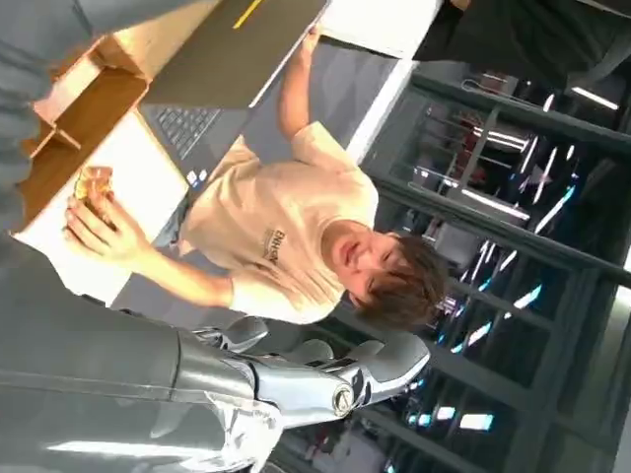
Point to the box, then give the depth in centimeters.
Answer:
[80,109], 42.6 centimeters

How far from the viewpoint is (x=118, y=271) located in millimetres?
725

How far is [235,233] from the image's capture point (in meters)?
1.118

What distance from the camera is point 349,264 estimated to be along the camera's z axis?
93.8 centimetres

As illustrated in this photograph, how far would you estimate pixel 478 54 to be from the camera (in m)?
0.932

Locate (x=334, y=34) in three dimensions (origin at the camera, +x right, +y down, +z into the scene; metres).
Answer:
(0.039, -0.417, 0.881)

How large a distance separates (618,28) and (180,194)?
888 mm

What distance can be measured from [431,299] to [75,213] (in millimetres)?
655

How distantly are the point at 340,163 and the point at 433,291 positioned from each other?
43.4cm

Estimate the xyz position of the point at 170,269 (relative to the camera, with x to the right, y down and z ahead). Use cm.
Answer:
(-25.6, 5.8, 74.8)

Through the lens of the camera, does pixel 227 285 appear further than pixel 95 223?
Yes

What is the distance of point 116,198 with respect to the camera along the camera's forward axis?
64.2 centimetres

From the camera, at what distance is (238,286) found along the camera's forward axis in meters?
0.932

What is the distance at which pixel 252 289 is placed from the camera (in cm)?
95.5

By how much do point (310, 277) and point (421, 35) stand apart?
584 mm

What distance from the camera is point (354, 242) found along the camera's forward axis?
3.102 ft
